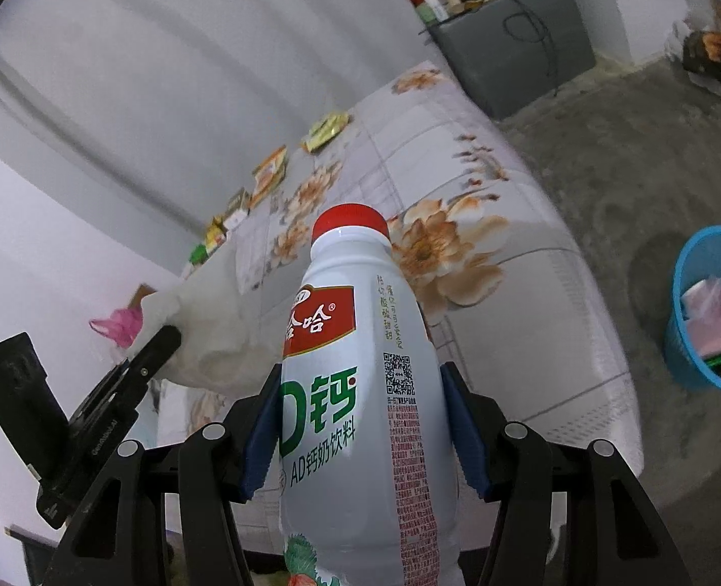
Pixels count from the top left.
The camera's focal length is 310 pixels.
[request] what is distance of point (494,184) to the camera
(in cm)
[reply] 22.0
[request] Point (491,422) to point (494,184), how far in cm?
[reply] 19.9
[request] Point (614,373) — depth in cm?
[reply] 12.6
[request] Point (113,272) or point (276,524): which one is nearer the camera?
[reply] point (276,524)
